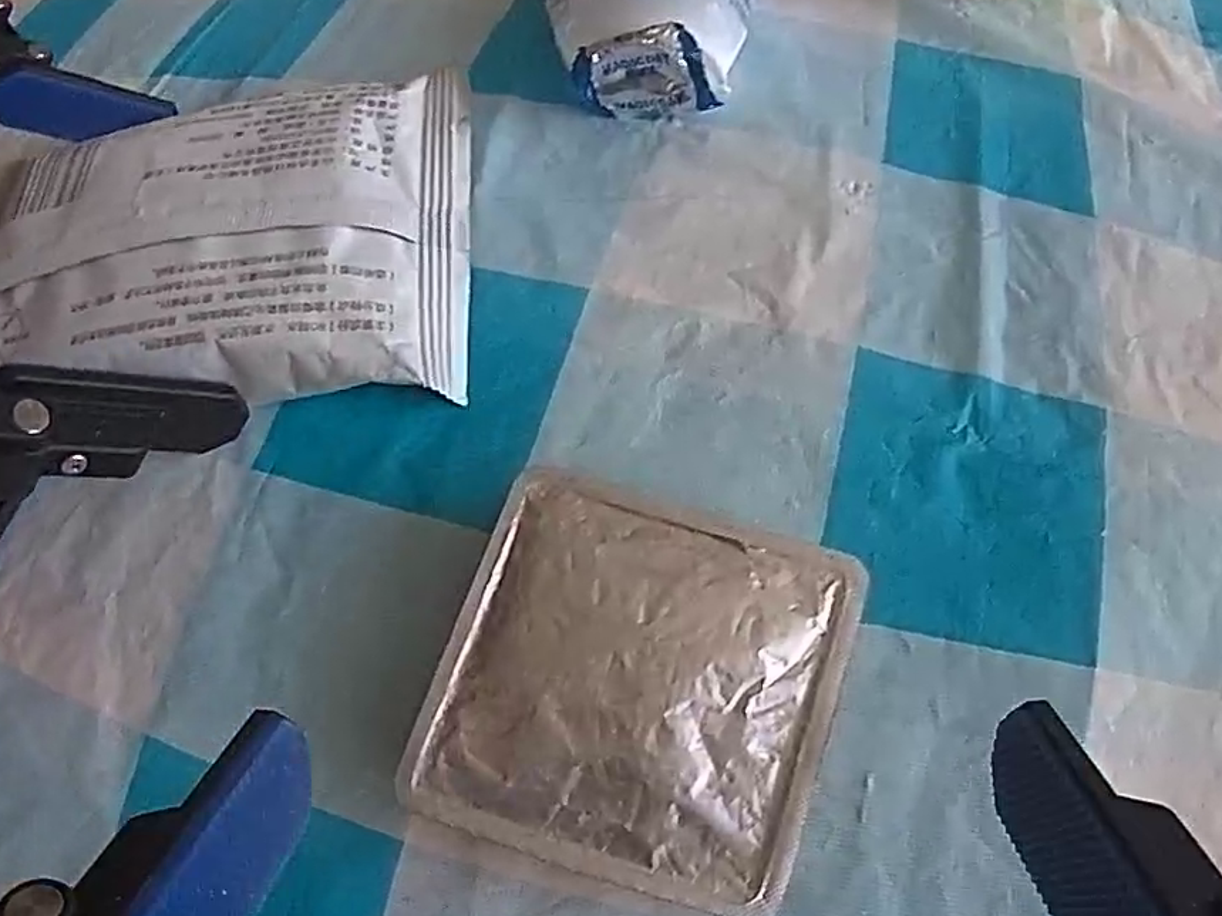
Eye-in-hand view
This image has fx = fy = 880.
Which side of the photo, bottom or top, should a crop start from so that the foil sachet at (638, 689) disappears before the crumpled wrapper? bottom
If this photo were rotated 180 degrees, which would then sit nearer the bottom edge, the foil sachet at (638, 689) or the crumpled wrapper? the crumpled wrapper
